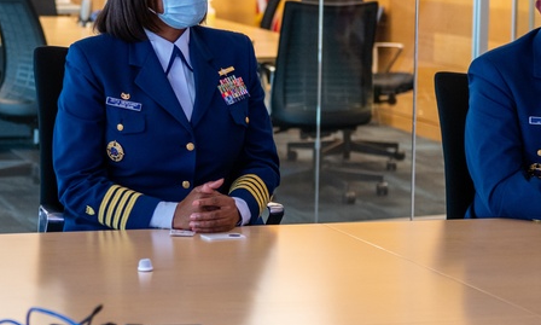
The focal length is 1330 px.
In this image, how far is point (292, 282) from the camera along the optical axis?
102 inches

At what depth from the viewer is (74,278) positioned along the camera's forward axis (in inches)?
99.5

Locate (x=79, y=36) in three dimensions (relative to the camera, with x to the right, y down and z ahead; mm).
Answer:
(-821, -539, 5685)

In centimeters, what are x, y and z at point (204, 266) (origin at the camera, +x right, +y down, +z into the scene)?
(-13, 21, 269)

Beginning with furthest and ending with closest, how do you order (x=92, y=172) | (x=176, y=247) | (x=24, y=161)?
(x=24, y=161) > (x=92, y=172) > (x=176, y=247)

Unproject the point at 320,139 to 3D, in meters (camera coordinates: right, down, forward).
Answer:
(0.24, -0.11, 6.38)

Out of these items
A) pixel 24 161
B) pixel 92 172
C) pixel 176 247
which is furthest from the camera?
pixel 24 161

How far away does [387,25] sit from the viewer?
636cm

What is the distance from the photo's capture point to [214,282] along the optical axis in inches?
101

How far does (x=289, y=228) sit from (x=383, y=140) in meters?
3.36

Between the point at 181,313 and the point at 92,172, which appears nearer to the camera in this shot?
the point at 181,313

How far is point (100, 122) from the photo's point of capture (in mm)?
3445

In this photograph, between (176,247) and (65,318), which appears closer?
(65,318)

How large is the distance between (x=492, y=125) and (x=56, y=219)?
45.1 inches

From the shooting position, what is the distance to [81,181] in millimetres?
3374

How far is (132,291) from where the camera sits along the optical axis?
2447 mm

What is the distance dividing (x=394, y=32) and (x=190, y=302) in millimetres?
4142

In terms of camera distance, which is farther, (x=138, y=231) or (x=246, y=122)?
(x=246, y=122)

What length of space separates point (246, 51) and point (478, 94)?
2.08 ft

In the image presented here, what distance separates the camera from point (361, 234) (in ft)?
10.0

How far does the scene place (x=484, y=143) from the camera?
348 cm

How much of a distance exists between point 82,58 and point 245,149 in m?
0.52

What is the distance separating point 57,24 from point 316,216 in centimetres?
163
